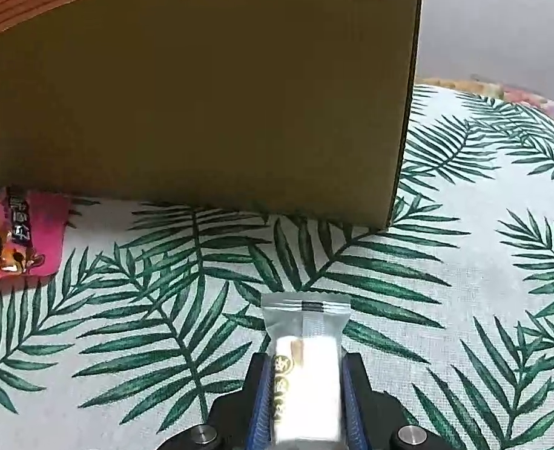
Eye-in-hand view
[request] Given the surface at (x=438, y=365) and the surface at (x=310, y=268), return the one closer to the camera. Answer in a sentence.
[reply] Checking the surface at (x=438, y=365) against the surface at (x=310, y=268), the one with less depth is the surface at (x=438, y=365).
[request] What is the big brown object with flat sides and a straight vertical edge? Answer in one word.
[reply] Box
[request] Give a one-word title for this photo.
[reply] Grasping
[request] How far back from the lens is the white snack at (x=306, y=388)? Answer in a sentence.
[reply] Relative to the camera, the white snack at (x=306, y=388) sits at a depth of 11 cm.
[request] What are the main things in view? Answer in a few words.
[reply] Wrapped white item, gripper, brown box, pink item, patterned cloth
